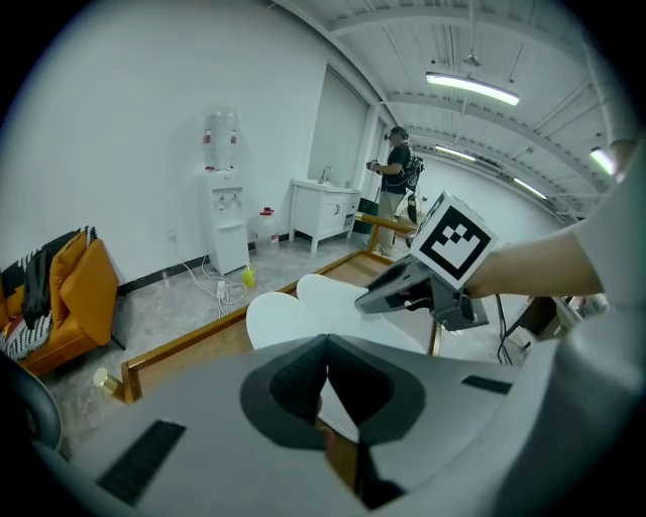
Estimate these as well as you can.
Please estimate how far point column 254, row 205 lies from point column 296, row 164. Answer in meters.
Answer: About 0.70 m
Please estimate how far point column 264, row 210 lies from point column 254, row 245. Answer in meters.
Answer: About 0.45 m
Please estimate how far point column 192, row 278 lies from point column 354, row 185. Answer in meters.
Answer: About 3.07 m
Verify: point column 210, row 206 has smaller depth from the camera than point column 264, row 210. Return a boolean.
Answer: True
